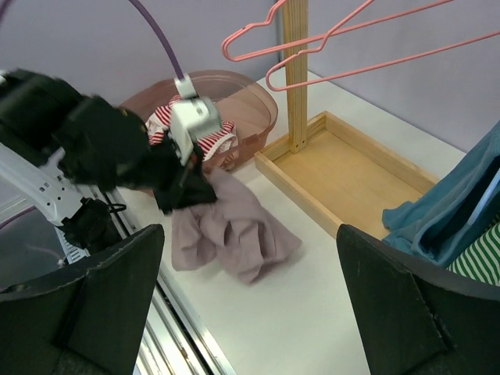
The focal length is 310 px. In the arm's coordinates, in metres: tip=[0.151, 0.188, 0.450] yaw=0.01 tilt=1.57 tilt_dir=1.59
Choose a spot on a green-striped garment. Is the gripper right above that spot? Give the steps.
Green-striped garment: pixel (478, 263)
Spot straight below the gripper: below the picture
Gap right in the picture: about 0.211 m
Gap up in the picture: about 0.060 m
Picture right, in the arm's axes = (cos(yaw), sin(yaw)) = (cos(0.01), sin(0.01)) = (1.000, 0.010)
Picture up, in the arm's axes = (-sin(yaw), cos(yaw)) = (-0.010, 1.000)
Move = gap right * picture right + gap up * picture up = 0.211 * (1.000, 0.010) + 0.060 * (-0.010, 1.000) = (0.210, 0.062) m
Target = tip + move = (0.151, 0.188) + (0.210, 0.062) = (0.361, 0.250) m
Distance to move = sqrt(0.210^2 + 0.062^2) = 0.219 m
Lined up (within 0.02 m)? 0.219 >= 0.02, so no
